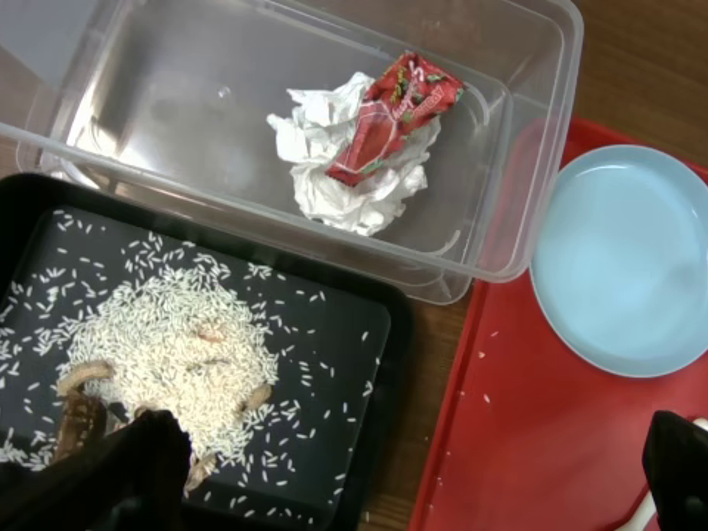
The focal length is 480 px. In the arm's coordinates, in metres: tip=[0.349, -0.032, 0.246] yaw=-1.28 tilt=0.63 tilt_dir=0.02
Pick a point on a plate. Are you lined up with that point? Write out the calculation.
Plate: at (633, 267)
Going straight down, the gripper lands at: (347, 365)
Offset right in the picture ≈ 0.231 m
Offset up in the picture ≈ 0.079 m
Picture right, in the arm's axes = (cos(yaw), sin(yaw)) = (cos(-1.28), sin(-1.28)) = (0.287, -0.958)
Picture up, in the arm's axes = (-sin(yaw), cos(yaw)) = (0.958, 0.287)
Move = offset right * picture right + offset up * picture up = 0.231 * (0.287, -0.958) + 0.079 * (0.958, 0.287) = (0.142, -0.199) m
New position = tip + move = (0.349, -0.032) + (0.142, -0.199) = (0.491, -0.231) m
Distance to move = sqrt(0.142^2 + (-0.199)^2) = 0.244 m
Lined up (within 0.02 m)? 0.244 >= 0.02, so no
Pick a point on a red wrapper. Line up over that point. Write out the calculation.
Red wrapper: at (413, 93)
Going straight down, the gripper lands at: (347, 365)
Offset right in the picture ≈ 0.041 m
Offset up in the picture ≈ 0.197 m
Picture right, in the arm's axes = (cos(yaw), sin(yaw)) = (cos(-1.28), sin(-1.28)) = (0.287, -0.958)
Picture up, in the arm's axes = (-sin(yaw), cos(yaw)) = (0.958, 0.287)
Move = offset right * picture right + offset up * picture up = 0.041 * (0.287, -0.958) + 0.197 * (0.958, 0.287) = (0.200, 0.017) m
New position = tip + move = (0.349, -0.032) + (0.200, 0.017) = (0.549, -0.015) m
Distance to move = sqrt(0.200^2 + 0.017^2) = 0.201 m
Lined up already (within 0.02 m)? 0.201 >= 0.02, so no
